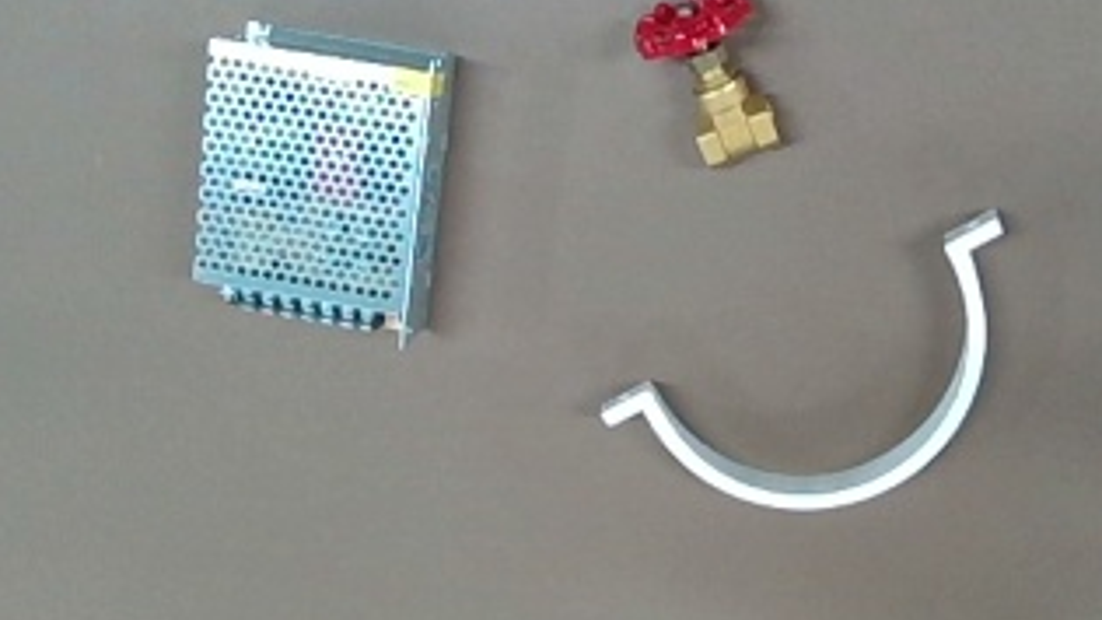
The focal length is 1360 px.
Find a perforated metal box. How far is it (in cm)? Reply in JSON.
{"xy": [327, 124], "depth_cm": 58.9}
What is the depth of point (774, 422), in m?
0.638
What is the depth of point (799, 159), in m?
0.611
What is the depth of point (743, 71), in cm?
60.5
